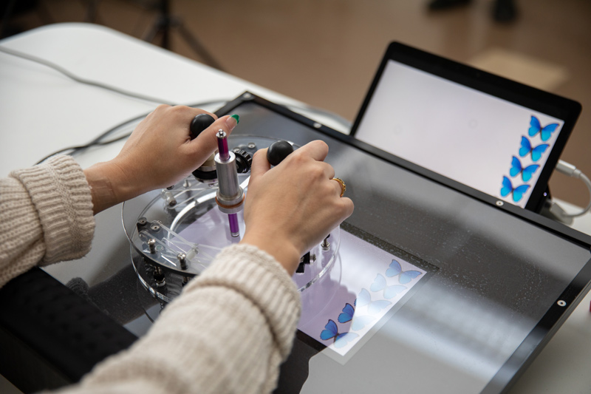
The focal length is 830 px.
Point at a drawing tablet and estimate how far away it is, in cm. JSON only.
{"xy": [466, 124], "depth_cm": 108.5}
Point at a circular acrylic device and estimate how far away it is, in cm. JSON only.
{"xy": [198, 233], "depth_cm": 93.1}
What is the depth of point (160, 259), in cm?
87.9
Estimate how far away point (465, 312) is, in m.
0.864
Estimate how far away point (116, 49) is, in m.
1.442
